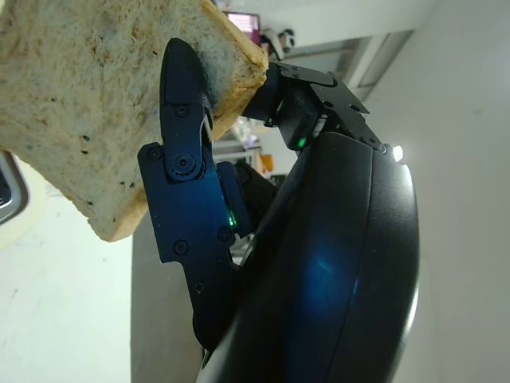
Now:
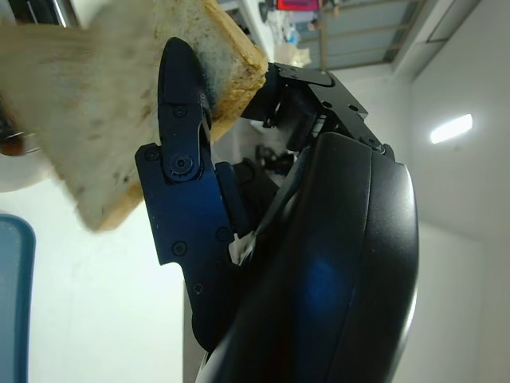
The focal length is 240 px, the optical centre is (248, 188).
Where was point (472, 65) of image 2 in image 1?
[397, 106]
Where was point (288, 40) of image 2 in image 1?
hidden
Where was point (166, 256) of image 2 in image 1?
on the gripper
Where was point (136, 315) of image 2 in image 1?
out of view
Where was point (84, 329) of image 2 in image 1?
out of view
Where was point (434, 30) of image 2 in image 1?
[364, 75]
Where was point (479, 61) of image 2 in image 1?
[403, 102]
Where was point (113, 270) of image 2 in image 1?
[44, 346]
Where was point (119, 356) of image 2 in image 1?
out of view
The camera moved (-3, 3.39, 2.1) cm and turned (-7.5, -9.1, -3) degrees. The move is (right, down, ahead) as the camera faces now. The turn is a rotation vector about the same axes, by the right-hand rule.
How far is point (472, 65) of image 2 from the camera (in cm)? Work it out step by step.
Same point in image 1: (397, 106)
Lens distortion: too large to triangulate
Depth ≈ 307.5 cm
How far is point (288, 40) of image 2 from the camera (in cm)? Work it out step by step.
Same point in image 1: hidden, so can't triangulate
Depth ≈ 173.6 cm
